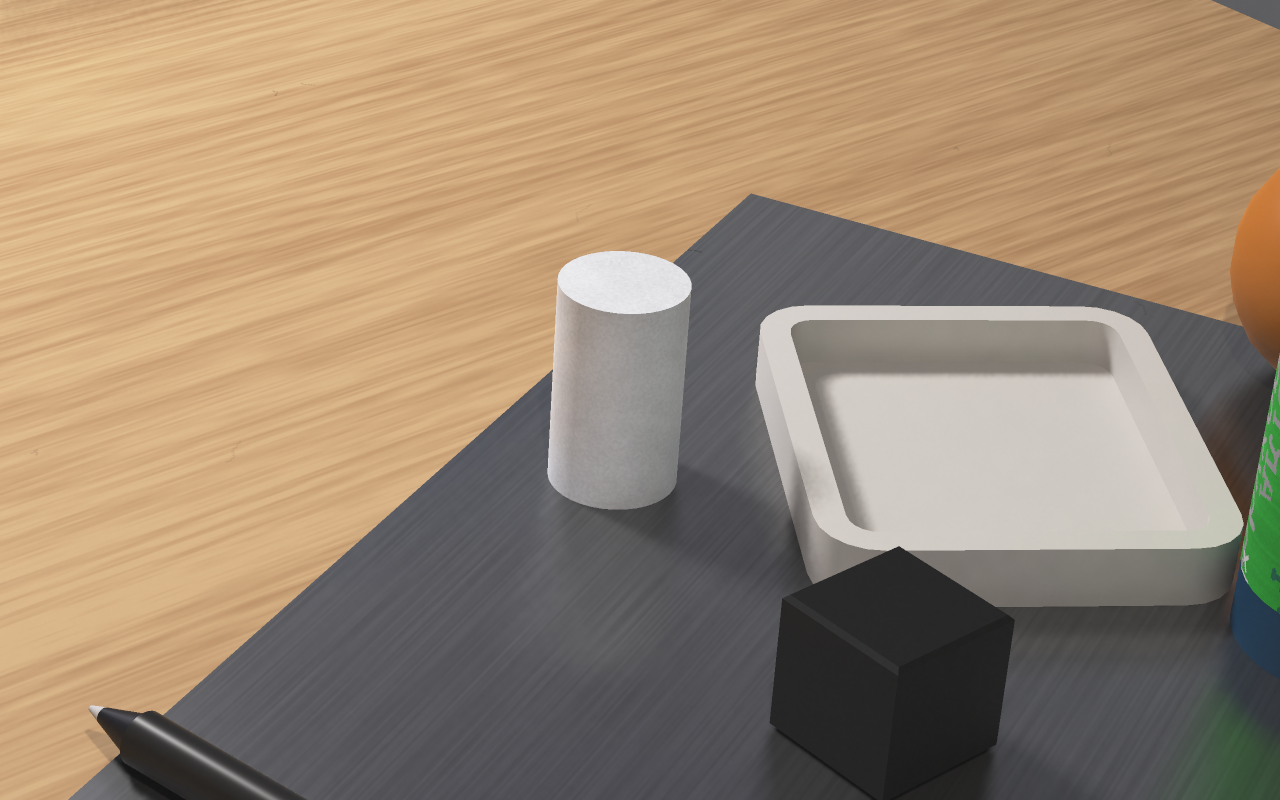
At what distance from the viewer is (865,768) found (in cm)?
58.3

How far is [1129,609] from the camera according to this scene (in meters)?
0.649

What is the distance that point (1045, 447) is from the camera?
701 millimetres

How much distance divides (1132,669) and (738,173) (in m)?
0.248

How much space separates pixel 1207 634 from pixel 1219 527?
25mm

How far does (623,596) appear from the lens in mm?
642

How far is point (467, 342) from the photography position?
74.0cm

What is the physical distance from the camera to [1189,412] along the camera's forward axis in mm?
726

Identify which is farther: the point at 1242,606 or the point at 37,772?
the point at 1242,606

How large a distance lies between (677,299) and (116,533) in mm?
133

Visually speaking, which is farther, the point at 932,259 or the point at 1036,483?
the point at 932,259

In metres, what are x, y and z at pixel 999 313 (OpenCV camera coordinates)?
(0.088, -0.021, 0.733)

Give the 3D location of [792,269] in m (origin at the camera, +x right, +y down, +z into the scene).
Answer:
(0.040, -0.034, 0.779)

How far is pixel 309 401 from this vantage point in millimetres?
710

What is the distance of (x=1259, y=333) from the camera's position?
0.721 m

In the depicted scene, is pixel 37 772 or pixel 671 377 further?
pixel 671 377

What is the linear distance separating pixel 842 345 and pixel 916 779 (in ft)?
0.547
